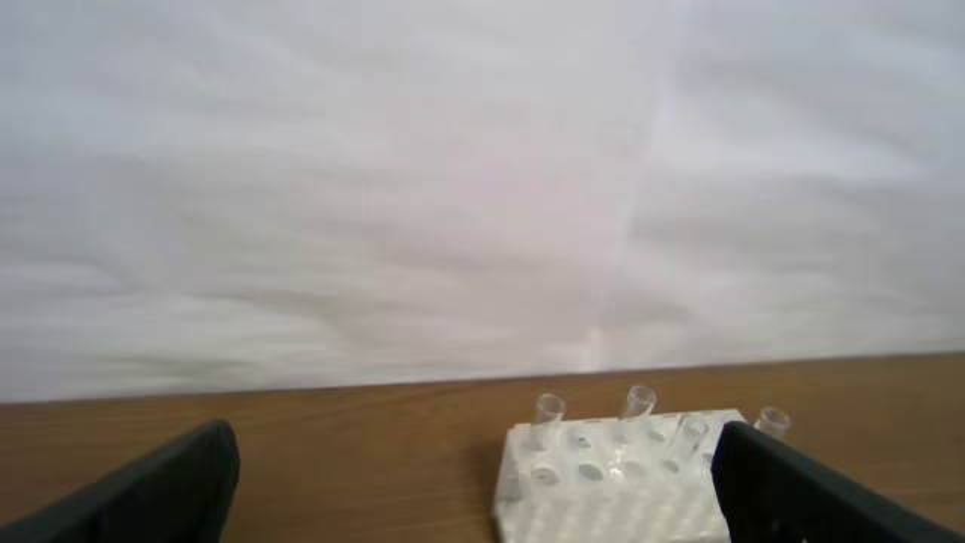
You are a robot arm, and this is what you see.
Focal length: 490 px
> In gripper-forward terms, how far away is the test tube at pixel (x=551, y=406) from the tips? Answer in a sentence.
The fingertips would draw level with the test tube at pixel (x=551, y=406) after a forward move of 29.5 cm.
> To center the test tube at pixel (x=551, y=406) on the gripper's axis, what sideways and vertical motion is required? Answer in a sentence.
To center the test tube at pixel (x=551, y=406) on the tool axis, the gripper moves 6.6 cm right and 24.9 cm down.
